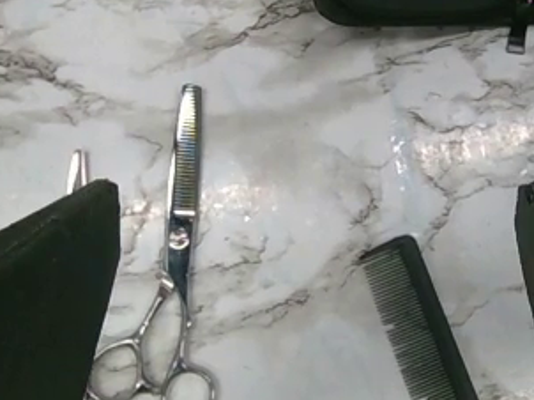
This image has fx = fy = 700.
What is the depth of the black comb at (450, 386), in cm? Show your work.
True size ≈ 2.4 cm
Edge pixels: (418, 399), (469, 379)
Size in the image = √((469 - 418)² + (399 - 379)²) = 55 px
Distance from the camera = focal length · true size / size in the image = 700 · 2.4 / 55 = 30.5 cm
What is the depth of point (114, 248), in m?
0.15
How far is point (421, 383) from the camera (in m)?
0.31
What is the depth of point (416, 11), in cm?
32.3
